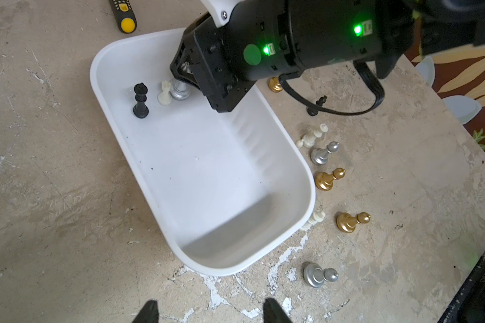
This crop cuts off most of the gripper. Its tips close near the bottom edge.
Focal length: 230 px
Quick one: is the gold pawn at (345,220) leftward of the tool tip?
no

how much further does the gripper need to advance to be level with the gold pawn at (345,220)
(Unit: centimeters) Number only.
18.5

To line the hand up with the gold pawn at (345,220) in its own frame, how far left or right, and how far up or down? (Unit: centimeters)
17.2 right; 9.0 down

